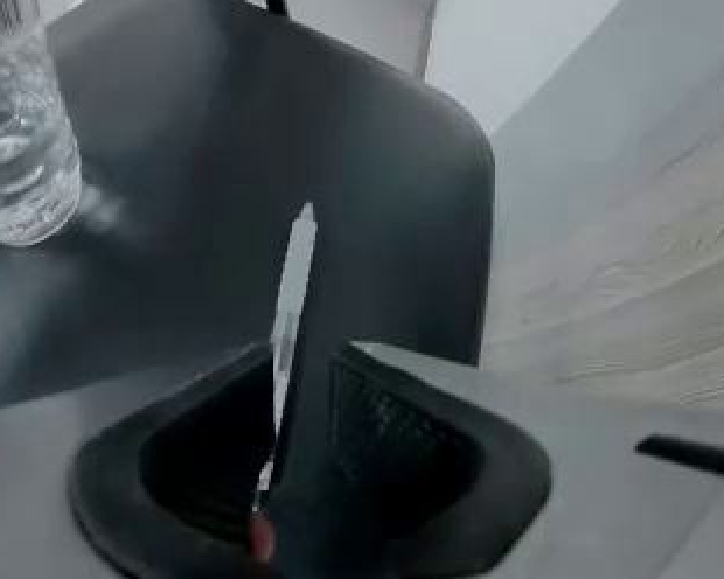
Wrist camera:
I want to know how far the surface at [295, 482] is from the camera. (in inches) 6 in
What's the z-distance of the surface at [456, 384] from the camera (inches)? 3 in
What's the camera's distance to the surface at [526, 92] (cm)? 39 cm
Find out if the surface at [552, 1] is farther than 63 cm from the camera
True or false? False
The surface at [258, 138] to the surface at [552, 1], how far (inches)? 19 in
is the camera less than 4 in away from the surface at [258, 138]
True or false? False
